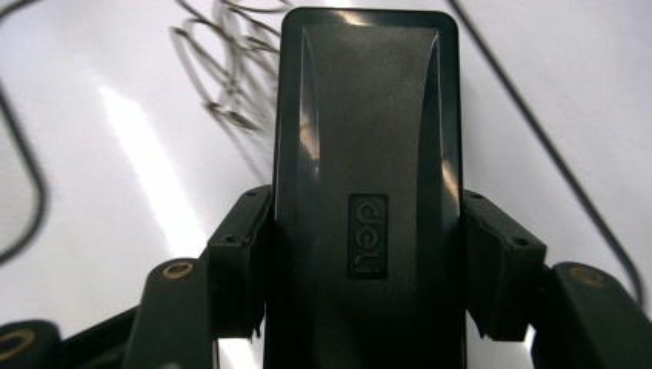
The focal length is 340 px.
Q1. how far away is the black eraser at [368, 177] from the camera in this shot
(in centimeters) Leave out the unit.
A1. 7.5

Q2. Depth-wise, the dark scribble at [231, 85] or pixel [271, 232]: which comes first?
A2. pixel [271, 232]

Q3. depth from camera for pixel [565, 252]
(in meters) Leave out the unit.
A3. 0.113

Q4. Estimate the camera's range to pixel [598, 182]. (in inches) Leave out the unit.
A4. 4.7

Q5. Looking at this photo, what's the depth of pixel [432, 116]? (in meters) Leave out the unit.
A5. 0.077

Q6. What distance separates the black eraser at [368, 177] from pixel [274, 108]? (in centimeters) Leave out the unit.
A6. 5.7

